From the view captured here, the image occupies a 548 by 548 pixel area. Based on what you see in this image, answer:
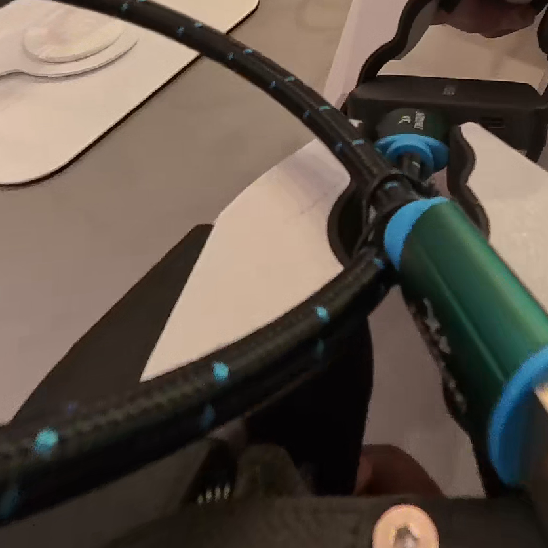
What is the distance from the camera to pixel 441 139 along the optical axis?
0.433 ft

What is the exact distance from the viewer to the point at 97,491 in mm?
68

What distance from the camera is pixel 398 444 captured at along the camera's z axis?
21.3 cm

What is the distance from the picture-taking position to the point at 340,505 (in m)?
0.057

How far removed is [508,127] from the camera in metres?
0.142

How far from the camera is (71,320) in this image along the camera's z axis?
0.275 m

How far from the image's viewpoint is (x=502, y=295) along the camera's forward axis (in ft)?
0.200

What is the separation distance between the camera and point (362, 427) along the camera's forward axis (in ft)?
0.707
